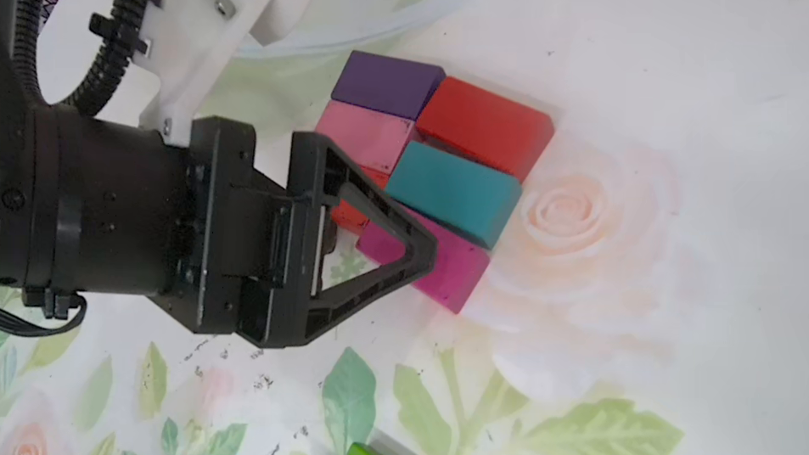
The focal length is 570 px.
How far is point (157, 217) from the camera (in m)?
0.198
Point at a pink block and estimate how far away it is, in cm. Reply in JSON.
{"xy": [446, 284], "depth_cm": 26.6}
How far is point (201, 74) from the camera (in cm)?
21.3
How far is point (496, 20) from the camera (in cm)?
30.0
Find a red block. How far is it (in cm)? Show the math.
Location: (474, 121)
Edges: (428, 103), (543, 151)
Apparent size = sqrt((543 - 428)**2 + (151 - 103)**2) = 125 px
True size ~ 6.3 cm
Depth = focal length * true size / apparent size = 570 * 6.3 / 125 = 28.7 cm
